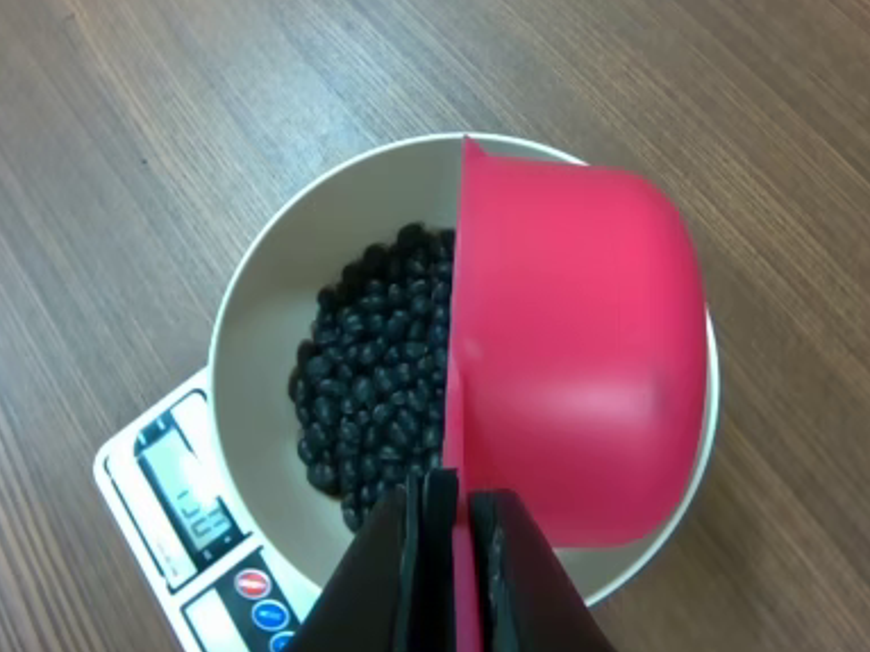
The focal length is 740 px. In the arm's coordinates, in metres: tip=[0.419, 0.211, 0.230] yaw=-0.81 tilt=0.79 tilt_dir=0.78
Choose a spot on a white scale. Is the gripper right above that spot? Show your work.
White scale: at (237, 598)
Where the gripper would land: (451, 525)
Offset right in the picture ≈ -0.095 m
Offset up in the picture ≈ -0.026 m
Picture right, in the arm's axes = (cos(yaw), sin(yaw)) = (cos(-0.81), sin(-0.81)) = (0.689, -0.724)
Picture up, in the arm's axes = (-sin(yaw), cos(yaw)) = (0.724, 0.689)
Move = offset right · picture right + offset up · picture up = -0.095 · (0.689, -0.724) + (-0.026) · (0.724, 0.689) = (-0.084, 0.051) m
Goal = tip + move = (0.419, 0.211) + (-0.084, 0.051) = (0.335, 0.262) m
Length of the move = √((-0.084)² + 0.051²) = 0.098 m
Lined up (within 0.02 m)? 0.098 ≥ 0.02, so no
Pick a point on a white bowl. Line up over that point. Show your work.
White bowl: at (387, 189)
Where the gripper would land: (451, 525)
Offset right in the picture ≈ -0.030 m
Offset up in the picture ≈ 0.125 m
Picture right, in the arm's axes = (cos(yaw), sin(yaw)) = (cos(-0.81), sin(-0.81)) = (0.689, -0.724)
Picture up, in the arm's axes = (-sin(yaw), cos(yaw)) = (0.724, 0.689)
Move = offset right · picture right + offset up · picture up = -0.030 · (0.689, -0.724) + 0.125 · (0.724, 0.689) = (0.070, 0.108) m
Goal = tip + move = (0.419, 0.211) + (0.070, 0.108) = (0.489, 0.319) m
Length of the move = √(0.070² + 0.108²) = 0.129 m
Lined up already (within 0.02 m)? 0.129 ≥ 0.02, so no
